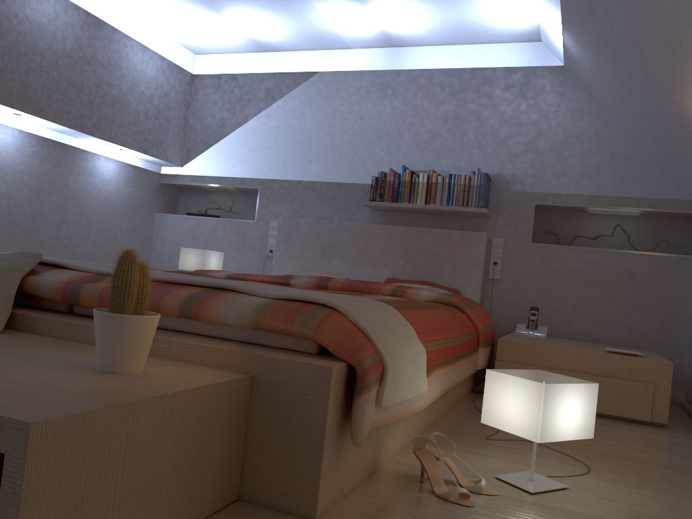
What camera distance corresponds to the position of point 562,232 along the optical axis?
14.4 ft

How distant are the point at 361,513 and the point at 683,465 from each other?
1508 millimetres

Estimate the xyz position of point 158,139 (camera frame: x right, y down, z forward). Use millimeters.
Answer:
(-1551, -992, 4958)

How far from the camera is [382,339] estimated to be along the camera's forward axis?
1.62m

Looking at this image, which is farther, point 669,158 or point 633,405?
point 669,158

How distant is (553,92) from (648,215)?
1091mm

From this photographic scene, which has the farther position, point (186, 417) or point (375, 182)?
point (375, 182)

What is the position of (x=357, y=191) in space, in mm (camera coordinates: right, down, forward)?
(92, -529, 4664)

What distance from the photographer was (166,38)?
494cm

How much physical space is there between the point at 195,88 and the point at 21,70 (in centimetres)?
174

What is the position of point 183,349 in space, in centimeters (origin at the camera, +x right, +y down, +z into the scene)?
(-42, 23, 155)

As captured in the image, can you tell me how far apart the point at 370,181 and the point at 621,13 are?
226 cm

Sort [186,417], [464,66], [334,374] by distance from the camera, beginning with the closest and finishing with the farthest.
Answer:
[186,417], [334,374], [464,66]

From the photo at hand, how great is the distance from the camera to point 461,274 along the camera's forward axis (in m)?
4.23

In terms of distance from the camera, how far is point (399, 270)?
14.4 ft

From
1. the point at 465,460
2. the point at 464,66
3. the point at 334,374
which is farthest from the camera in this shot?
the point at 464,66

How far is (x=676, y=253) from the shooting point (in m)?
4.11

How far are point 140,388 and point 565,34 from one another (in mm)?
3423

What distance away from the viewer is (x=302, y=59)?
492 cm

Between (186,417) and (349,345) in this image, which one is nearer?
(186,417)

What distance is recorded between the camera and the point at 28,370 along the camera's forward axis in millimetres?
1232

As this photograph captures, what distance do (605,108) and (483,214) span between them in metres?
1.07

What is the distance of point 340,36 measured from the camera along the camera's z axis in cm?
454
